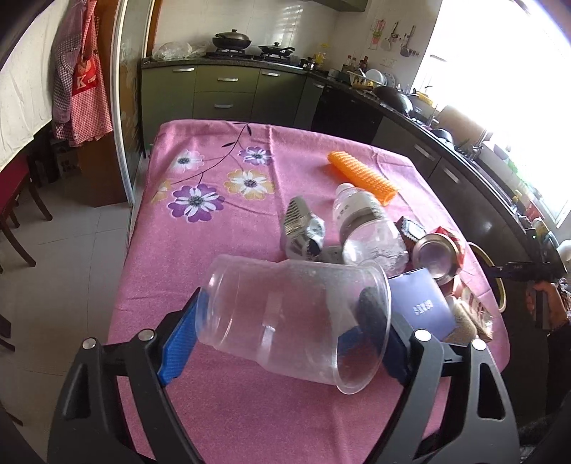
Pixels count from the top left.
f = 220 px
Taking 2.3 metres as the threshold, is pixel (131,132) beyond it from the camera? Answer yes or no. No.
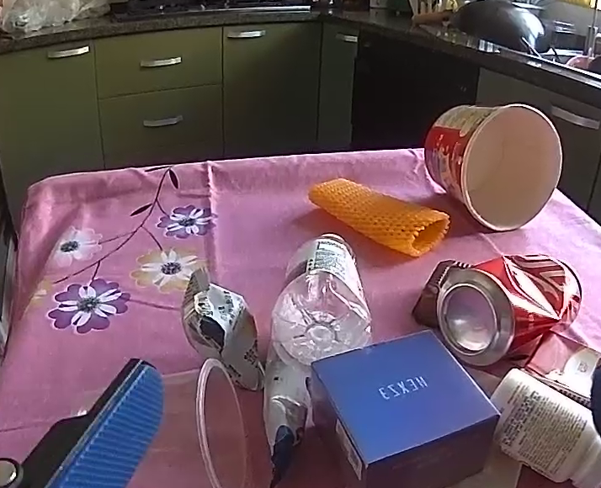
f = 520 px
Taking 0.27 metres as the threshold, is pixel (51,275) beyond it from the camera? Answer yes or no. Yes.
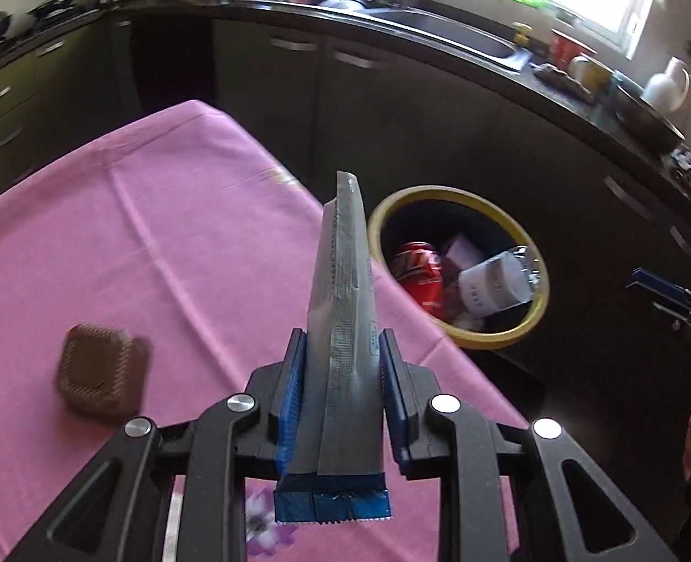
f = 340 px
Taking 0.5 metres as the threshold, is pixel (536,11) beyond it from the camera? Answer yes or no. Yes.
